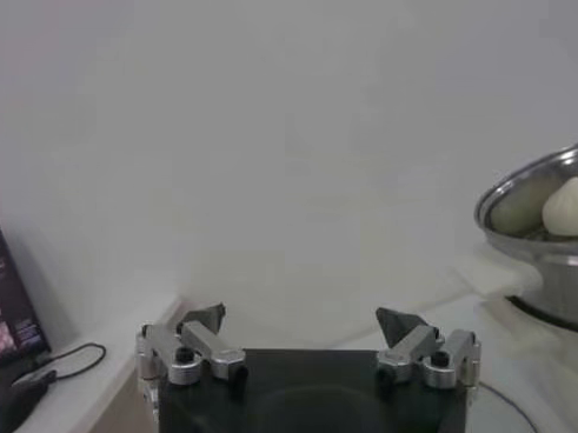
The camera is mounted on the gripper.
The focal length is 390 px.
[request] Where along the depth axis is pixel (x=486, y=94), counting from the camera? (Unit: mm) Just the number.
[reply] 623
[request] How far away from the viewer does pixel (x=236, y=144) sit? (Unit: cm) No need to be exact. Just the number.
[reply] 67
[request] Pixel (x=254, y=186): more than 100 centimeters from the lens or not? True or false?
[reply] false
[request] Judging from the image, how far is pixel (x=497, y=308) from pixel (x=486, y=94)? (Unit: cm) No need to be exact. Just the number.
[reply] 40
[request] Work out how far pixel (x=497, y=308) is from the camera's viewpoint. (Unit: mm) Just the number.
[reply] 372
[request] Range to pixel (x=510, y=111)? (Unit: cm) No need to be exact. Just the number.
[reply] 62
